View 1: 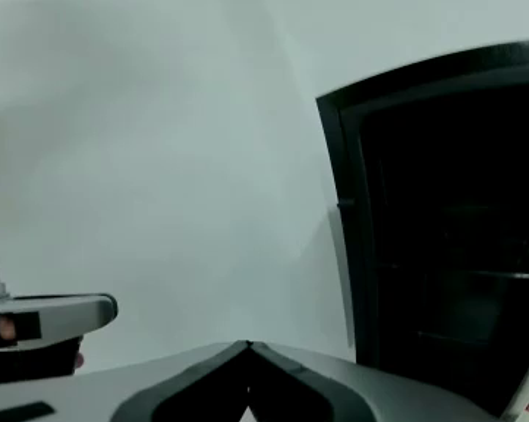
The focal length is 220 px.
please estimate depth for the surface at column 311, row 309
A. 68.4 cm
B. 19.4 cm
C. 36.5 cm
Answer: A.
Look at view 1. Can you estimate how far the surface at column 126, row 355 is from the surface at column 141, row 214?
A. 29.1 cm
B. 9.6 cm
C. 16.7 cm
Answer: A.
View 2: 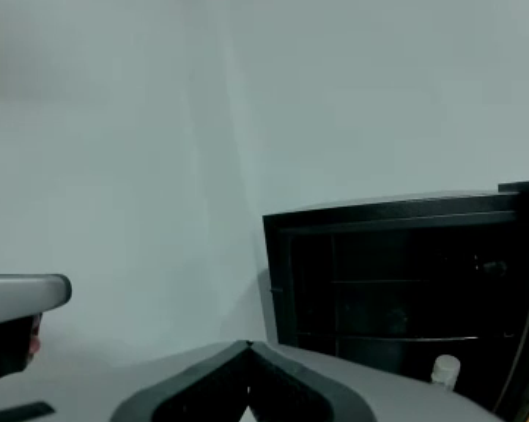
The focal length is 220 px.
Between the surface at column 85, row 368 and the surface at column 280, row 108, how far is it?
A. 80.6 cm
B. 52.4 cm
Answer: A.
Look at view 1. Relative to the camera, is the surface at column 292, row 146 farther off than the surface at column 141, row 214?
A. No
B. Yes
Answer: B.
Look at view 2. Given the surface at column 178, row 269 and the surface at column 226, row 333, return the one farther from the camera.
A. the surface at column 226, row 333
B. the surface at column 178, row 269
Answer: A.
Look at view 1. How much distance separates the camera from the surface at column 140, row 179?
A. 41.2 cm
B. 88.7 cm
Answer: A.
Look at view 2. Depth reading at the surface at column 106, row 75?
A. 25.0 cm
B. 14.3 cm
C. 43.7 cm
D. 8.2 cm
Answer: C.
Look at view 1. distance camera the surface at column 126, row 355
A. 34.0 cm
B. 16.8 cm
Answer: A.
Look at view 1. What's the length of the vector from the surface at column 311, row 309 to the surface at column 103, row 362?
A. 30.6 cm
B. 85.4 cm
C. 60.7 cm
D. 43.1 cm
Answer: C.
